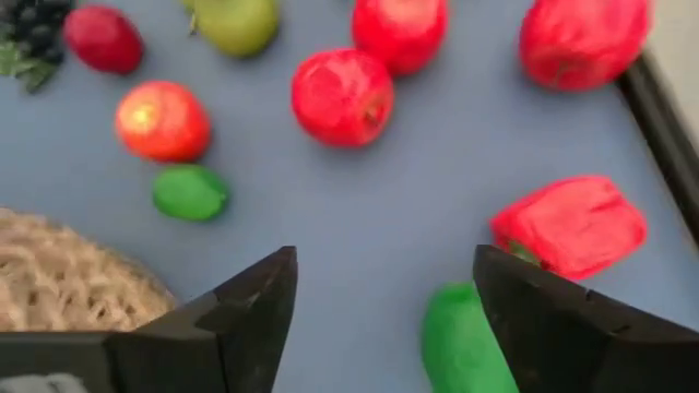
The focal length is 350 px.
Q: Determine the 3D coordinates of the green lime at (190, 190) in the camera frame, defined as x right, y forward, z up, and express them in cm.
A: (-13.6, 29.8, 0.7)
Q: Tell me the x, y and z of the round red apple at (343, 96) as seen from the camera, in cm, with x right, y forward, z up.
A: (-0.6, 25.8, 7.5)
